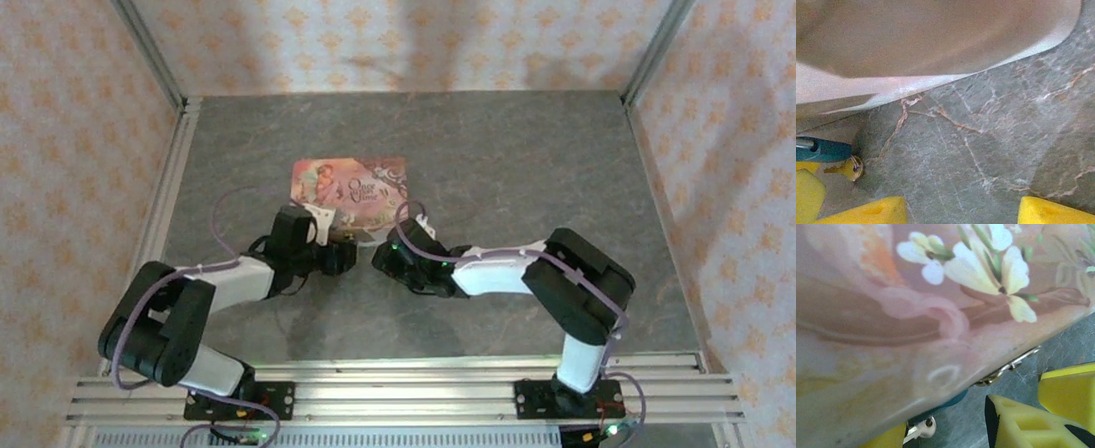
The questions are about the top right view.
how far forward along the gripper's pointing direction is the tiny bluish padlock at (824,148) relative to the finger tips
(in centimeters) ~5.0 centimeters
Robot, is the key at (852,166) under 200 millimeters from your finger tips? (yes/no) Yes
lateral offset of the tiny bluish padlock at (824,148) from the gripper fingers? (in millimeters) Left 73 millimeters
